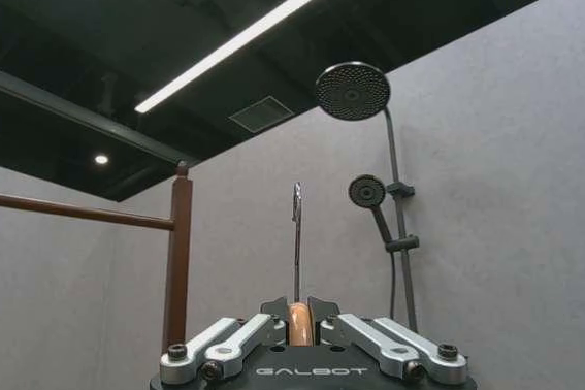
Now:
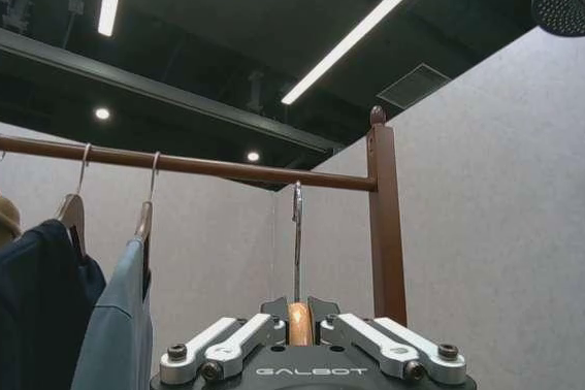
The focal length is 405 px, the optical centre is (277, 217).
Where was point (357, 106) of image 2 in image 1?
[211, 125]
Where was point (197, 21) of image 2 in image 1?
[45, 12]
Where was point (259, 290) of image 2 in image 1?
[92, 298]
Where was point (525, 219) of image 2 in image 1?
[315, 248]
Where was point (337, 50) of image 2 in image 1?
[193, 70]
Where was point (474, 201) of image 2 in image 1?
[282, 230]
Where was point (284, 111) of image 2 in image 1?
[137, 119]
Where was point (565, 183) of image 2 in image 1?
[341, 222]
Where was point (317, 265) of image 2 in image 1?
[152, 277]
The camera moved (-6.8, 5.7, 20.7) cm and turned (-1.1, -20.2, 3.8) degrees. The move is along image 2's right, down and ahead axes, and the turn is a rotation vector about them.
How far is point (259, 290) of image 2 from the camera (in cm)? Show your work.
Match in image 1: (92, 298)
Lens distortion: small
Without the rotation = (92, 298) rotated by (1.1, 20.2, -3.8) degrees = (251, 290)
Shift in x = 251 - 259 = -8 px, too small to triangulate
Estimated depth ≈ 249.5 cm
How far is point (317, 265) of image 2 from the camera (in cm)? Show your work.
Match in image 1: (152, 277)
Lens distortion: small
Without the rotation = (152, 277) rotated by (1.1, 20.2, -3.8) degrees = (302, 270)
Shift in x = 302 - 317 = -15 px
Pixels from centre = 302 - 277 = 25 px
Depth = (focal length · move right - pixels from centre · move ahead) / shift = (405 · (-6.8) - 25 · 20.7) / (-15) = (-2754 - 517.5) / (-15) = -3271.5 / (-15) = 218.1 cm
